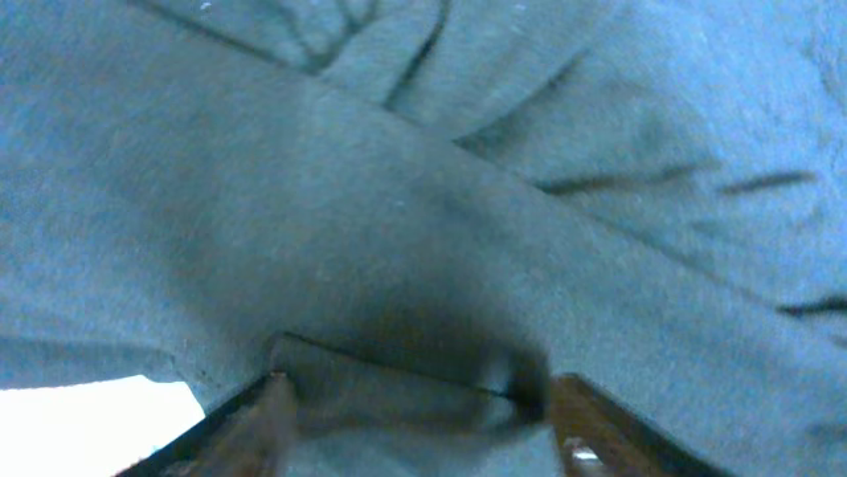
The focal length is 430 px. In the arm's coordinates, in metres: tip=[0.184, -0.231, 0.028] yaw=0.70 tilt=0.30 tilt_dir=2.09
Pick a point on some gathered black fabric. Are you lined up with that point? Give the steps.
Gathered black fabric: pixel (416, 180)
Spot straight below the gripper: (417, 385)
Gap right in the picture ≈ -0.001 m
Gap up in the picture ≈ 0.047 m
Picture right, in the arm's axes = (cos(yaw), sin(yaw)) = (cos(0.70), sin(0.70)) = (0.765, 0.644)
Picture up, in the arm's axes = (-sin(yaw), cos(yaw)) = (-0.644, 0.765)
Move = gap right * picture right + gap up * picture up = -0.001 * (0.765, 0.644) + 0.047 * (-0.644, 0.765) = (-0.031, 0.035) m
Target = tip + move = (0.184, -0.231) + (-0.031, 0.035) = (0.153, -0.196) m
Length of the move = sqrt((-0.031)^2 + 0.035^2) = 0.047 m
Lined up (within 0.02 m)? 0.047 >= 0.02, so no
